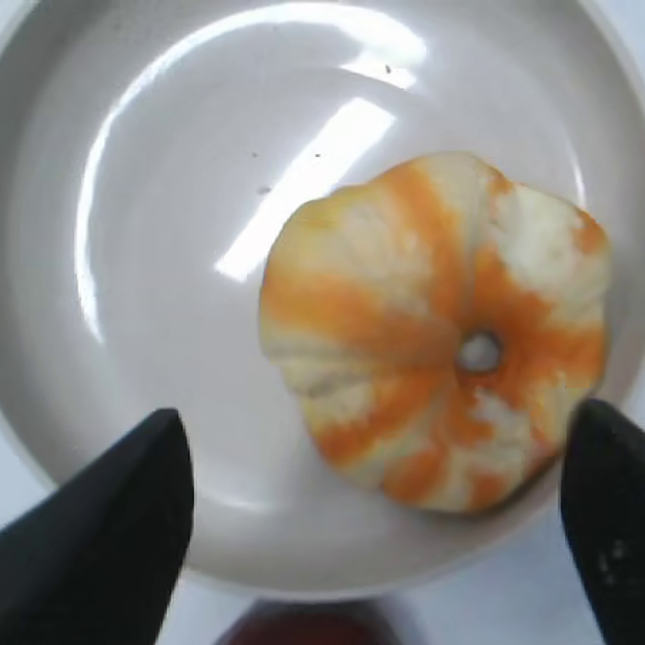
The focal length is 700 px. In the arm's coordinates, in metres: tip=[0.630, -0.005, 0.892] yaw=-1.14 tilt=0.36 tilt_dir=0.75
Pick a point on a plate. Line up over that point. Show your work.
Plate: pixel (114, 257)
Where the gripper would land: (405, 389)
Error right in the image: about -0.094 m
Error up in the image: about 0.035 m
Image right, in the arm's axes = (cos(yaw), sin(yaw)) = (cos(-1.14), sin(-1.14)) = (0.418, -0.909)
Image up, in the arm's axes = (-sin(yaw), cos(yaw)) = (0.909, 0.418)
Move = error right * image right + error up * image up = -0.094 * (0.418, -0.909) + 0.035 * (0.909, 0.418) = (-0.007, 0.100) m
Target = tip + move = (0.630, -0.005) + (-0.007, 0.100) = (0.623, 0.095) m
Distance to move = sqrt((-0.007)^2 + 0.100^2) = 0.100 m
Lined up before moving (within 0.02 m)? 0.100 >= 0.02, so no
